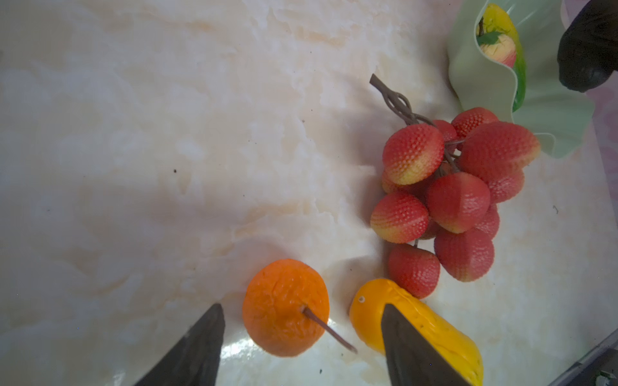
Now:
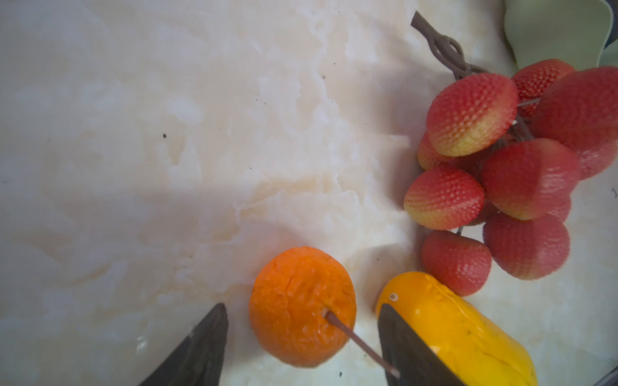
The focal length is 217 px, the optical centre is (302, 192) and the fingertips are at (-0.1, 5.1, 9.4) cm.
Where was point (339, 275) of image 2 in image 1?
[314, 279]
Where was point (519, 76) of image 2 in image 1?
[457, 119]
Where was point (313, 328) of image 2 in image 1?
[294, 321]
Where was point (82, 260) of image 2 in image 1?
[105, 273]
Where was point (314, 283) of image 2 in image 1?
[294, 286]
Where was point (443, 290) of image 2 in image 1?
[401, 292]
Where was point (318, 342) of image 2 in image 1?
[297, 332]
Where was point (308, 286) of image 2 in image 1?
[290, 288]
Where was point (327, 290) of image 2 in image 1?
[305, 291]
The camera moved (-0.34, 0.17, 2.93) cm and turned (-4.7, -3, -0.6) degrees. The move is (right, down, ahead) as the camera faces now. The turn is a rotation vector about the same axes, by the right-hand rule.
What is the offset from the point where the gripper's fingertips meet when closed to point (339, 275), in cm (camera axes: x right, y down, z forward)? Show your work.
Same point in image 1: (314, 279)
Lens distortion: small
Without the rotation = (314, 279) rotated by (4.7, 3, 0.6) degrees = (324, 259)
Disparity in y = 259 - 275 = -16 px
Pixels from centre = 259 - 192 = 67 px
Depth = (focal length * move down - pixels from centre * move ahead) / disparity = (217 * 0.17 - 67 * 2.93) / (-16) = (36.89 - 196.31) / (-16) = -159.42 / (-16) = 10.0 cm
Right of the camera: about 1.7 cm
Down from the camera: about 3.6 cm
Offset = (right, down, depth) - fingertips = (1.7, 3.6, 10.0) - (-0.1, 5.1, 9.4) = (1.8, -1.5, 0.6) cm
Between the fingers? maybe
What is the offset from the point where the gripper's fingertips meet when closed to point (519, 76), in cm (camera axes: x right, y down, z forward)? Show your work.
Same point in image 1: (457, 119)
Lens distortion: small
Without the rotation = (457, 119) rotated by (4.7, 3, 0.6) degrees = (481, 97)
Disparity in x = 481 - 519 = -38 px
Pixels from centre = 481 - 302 = 179 px
Depth = (focal length * move right - pixels from centre * move ahead) / disparity = (217 * (-0.34) - 179 * 2.93) / (-38) = (-73.78 - 524.47) / (-38) = -598.25 / (-38) = 15.7 cm
Right of the camera: about 15.8 cm
Down from the camera: about -7.9 cm
Offset = (right, down, depth) - fingertips = (15.8, -7.9, 15.7) - (-0.1, 5.1, 9.4) = (15.9, -13.0, 6.3) cm
Between the fingers? no
